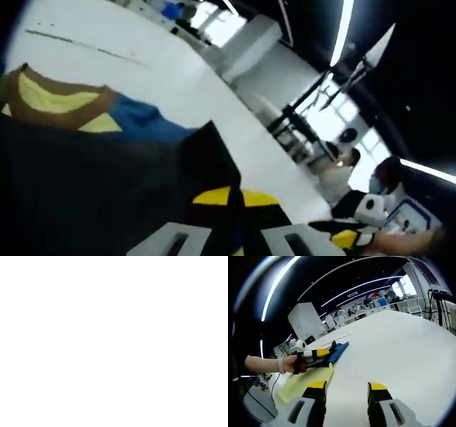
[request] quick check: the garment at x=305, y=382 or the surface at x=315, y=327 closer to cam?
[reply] The garment at x=305, y=382.
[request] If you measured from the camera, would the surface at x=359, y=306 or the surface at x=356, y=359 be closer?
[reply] The surface at x=356, y=359.
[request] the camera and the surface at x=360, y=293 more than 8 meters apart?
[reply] Nope.
